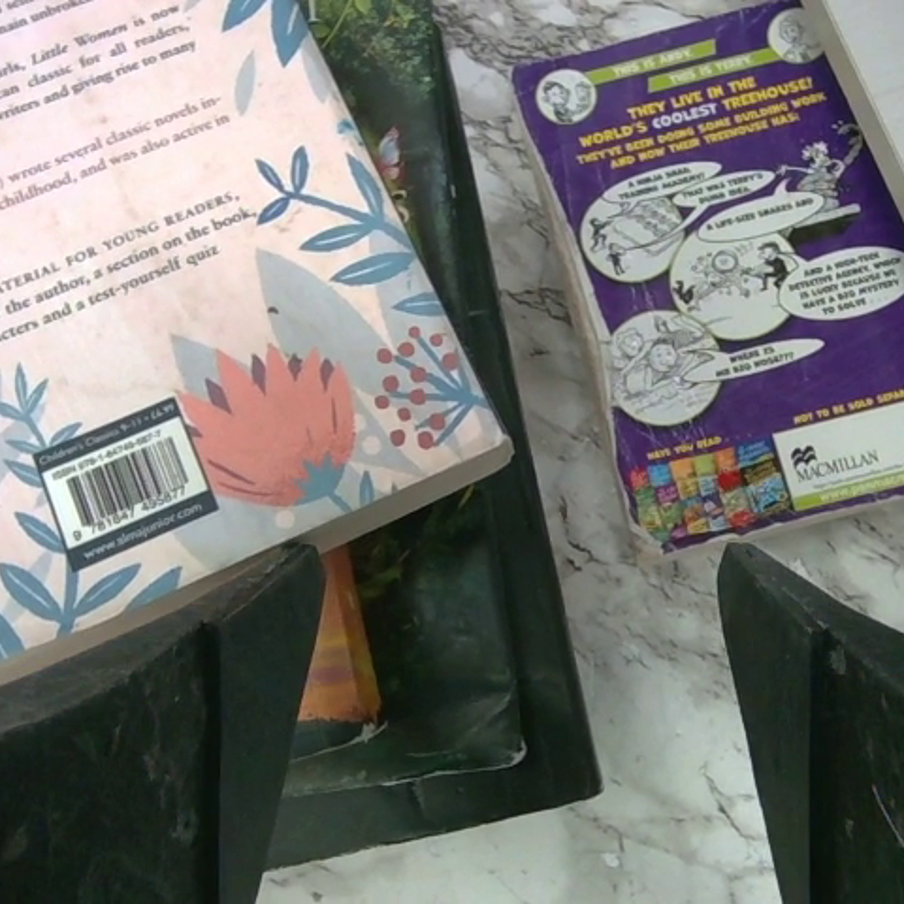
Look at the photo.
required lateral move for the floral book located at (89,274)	Left.
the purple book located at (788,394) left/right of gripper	Right.
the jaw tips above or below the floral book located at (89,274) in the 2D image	Below.
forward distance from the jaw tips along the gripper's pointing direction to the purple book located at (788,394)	4.6 inches.
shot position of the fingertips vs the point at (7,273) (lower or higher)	Lower.
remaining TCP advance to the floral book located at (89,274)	1.4 inches.
